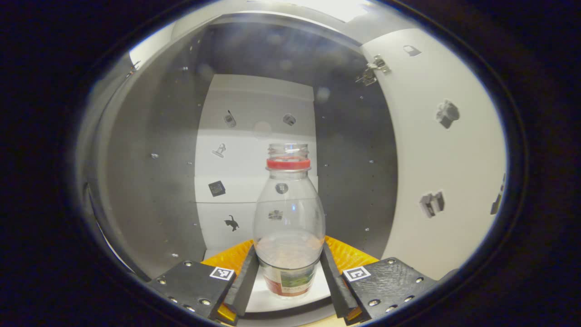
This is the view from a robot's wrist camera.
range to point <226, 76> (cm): 37.7
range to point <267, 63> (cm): 32.2
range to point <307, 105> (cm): 48.6
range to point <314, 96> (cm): 48.4
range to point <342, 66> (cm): 29.2
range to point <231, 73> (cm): 37.3
